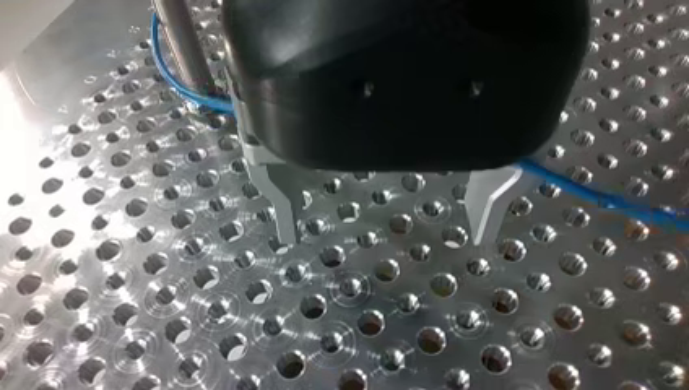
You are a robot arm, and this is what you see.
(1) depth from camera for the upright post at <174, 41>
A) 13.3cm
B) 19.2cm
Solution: B
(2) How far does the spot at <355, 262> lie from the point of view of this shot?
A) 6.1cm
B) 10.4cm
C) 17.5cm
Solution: C
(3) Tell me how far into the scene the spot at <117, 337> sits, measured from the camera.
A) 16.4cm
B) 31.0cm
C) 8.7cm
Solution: A
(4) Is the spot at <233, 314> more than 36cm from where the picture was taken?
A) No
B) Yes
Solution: A
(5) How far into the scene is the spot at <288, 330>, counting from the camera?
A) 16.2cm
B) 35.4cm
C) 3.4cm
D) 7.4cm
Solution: A
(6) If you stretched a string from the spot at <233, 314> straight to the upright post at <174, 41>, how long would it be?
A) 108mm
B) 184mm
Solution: A
